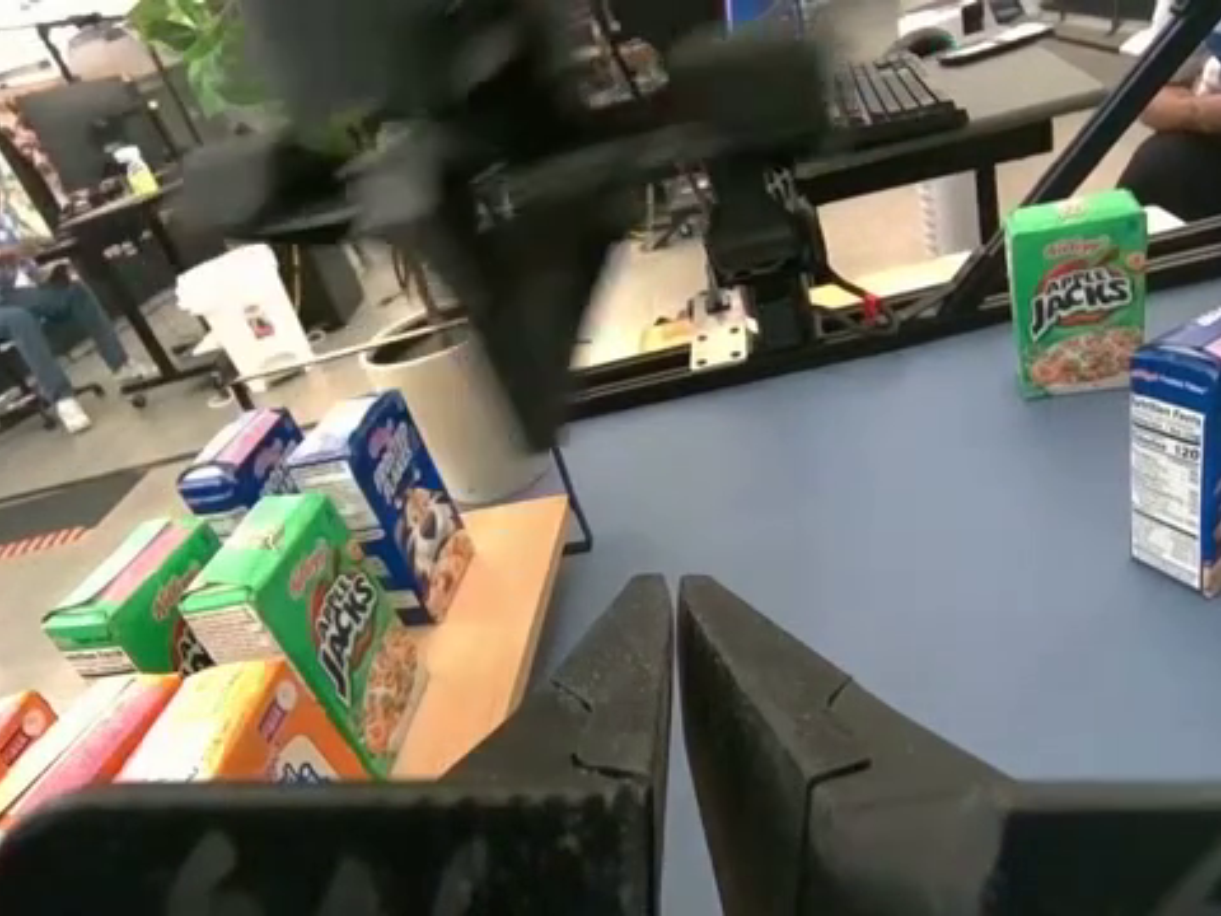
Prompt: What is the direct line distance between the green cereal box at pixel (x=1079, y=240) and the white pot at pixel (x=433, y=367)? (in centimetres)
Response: Roughly 43 cm.

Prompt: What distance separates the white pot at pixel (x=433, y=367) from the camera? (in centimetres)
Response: It's about 59 cm away.

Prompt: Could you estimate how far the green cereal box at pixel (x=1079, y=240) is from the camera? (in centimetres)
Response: 50 cm or so.

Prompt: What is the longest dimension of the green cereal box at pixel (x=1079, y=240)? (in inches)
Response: 5 in.

